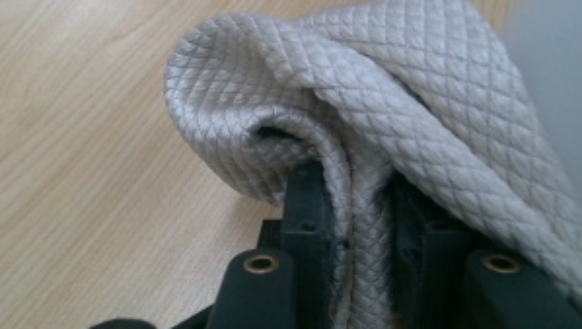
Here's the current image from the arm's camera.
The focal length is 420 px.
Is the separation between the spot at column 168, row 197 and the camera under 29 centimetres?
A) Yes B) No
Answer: A
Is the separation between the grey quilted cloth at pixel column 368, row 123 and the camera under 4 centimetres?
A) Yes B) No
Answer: B
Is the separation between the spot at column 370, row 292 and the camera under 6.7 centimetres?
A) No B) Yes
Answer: A
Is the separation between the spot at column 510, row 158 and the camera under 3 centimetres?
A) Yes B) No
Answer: B
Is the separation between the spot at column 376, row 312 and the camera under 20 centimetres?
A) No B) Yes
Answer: B
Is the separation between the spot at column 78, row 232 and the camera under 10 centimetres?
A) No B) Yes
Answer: A
